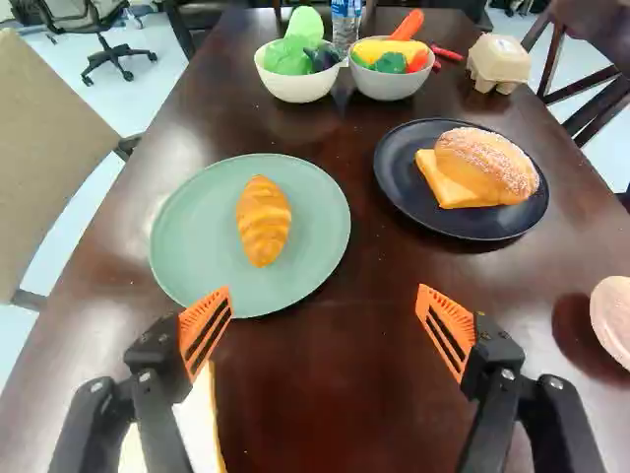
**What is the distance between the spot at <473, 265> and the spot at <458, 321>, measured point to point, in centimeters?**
roughly 18.8 cm

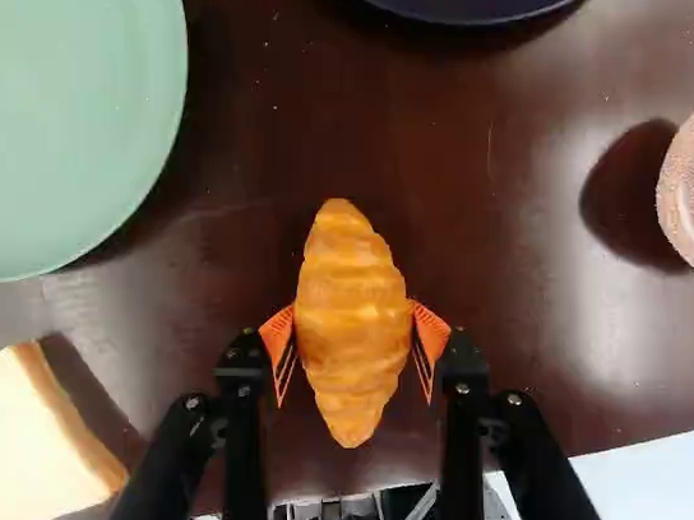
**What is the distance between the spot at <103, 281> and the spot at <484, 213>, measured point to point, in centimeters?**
roughly 24.4 cm

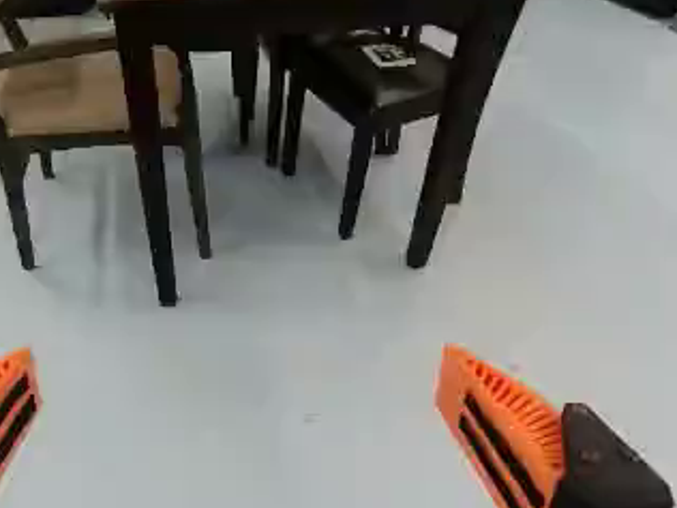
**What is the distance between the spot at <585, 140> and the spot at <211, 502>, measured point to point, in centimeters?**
roughly 195.8 cm

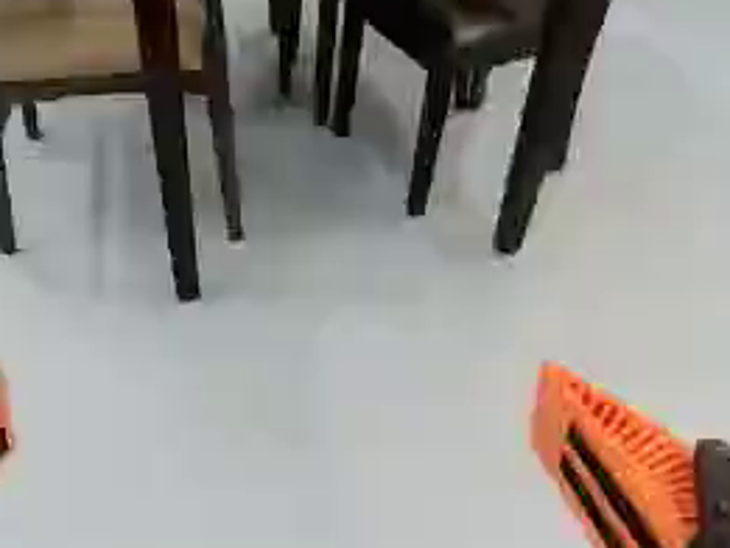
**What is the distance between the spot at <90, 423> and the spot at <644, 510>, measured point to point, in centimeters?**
roughly 106.9 cm

